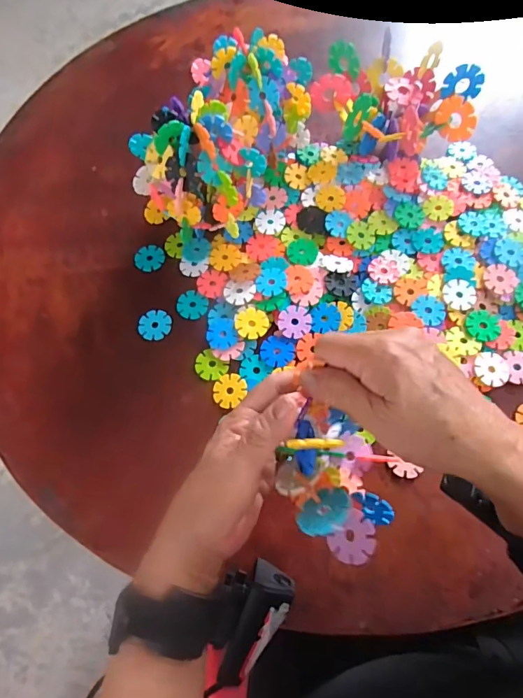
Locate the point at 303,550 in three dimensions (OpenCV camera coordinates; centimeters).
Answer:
(3.4, 16.2, 35.9)

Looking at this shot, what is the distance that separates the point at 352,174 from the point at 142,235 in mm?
237

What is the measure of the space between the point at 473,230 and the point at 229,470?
0.357 m

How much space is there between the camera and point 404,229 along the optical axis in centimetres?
46.1

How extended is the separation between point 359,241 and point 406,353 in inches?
9.65

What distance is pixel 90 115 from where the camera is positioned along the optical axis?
1.805ft

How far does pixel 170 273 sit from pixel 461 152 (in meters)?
0.352

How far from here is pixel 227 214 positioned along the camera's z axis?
1.366 feet

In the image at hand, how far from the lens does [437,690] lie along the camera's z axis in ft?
0.879

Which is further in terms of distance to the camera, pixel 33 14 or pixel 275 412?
pixel 33 14

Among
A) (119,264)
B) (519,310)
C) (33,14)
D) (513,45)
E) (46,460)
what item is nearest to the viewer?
(46,460)

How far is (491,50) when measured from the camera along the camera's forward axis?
551 mm

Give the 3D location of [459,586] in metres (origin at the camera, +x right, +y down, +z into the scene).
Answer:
(0.152, 0.183, 0.342)

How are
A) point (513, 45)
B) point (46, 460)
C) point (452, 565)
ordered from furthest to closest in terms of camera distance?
1. point (513, 45)
2. point (46, 460)
3. point (452, 565)

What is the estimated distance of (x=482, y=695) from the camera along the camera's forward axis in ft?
0.823

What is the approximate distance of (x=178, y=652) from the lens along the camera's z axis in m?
0.260

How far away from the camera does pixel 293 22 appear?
0.603m

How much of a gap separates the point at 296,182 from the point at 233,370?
22.2 centimetres

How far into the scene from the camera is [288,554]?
1.180 ft

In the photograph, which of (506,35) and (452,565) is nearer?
(452,565)

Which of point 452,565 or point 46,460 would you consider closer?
point 452,565

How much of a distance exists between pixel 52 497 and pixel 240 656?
0.658 ft

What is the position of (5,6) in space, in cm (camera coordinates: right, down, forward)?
(-79.3, -105.9, 137.6)
